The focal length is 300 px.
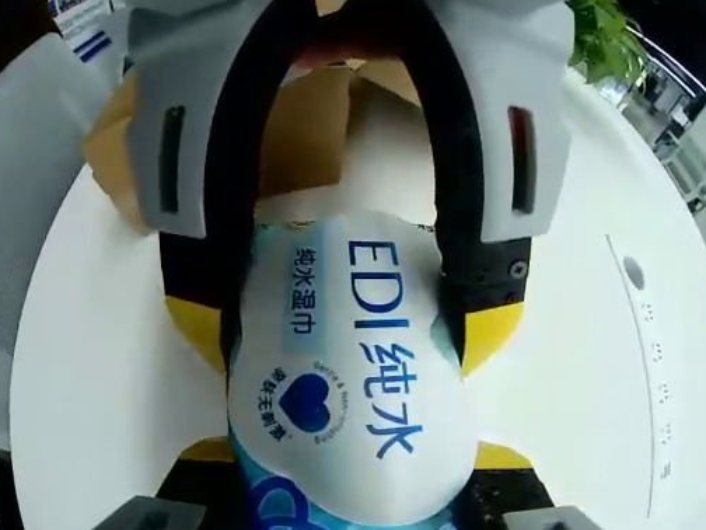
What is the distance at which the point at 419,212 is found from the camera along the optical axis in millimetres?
201

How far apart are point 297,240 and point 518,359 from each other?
14.6 centimetres

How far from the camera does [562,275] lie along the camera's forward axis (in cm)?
18.9

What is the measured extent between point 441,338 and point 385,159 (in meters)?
0.177

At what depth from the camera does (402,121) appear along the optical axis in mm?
258

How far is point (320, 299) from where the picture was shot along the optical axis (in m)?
0.088

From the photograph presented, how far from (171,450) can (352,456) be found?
0.117 meters

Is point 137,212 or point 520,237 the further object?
point 137,212

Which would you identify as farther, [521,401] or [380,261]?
[521,401]

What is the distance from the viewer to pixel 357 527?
56 millimetres

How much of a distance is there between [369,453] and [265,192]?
0.170 m

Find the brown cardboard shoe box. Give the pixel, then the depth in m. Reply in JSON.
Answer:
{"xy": [310, 139], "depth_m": 0.164}

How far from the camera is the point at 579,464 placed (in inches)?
4.64

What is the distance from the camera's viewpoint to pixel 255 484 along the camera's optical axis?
0.063 metres

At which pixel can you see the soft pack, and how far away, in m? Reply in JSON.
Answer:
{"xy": [346, 365], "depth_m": 0.077}

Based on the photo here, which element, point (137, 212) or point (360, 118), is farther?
point (360, 118)

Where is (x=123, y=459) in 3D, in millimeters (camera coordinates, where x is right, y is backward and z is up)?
(-132, -102, -104)

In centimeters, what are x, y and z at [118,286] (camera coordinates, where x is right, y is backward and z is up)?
(-15.9, -15.5, -0.9)

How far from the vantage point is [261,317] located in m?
0.086

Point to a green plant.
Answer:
(605,34)
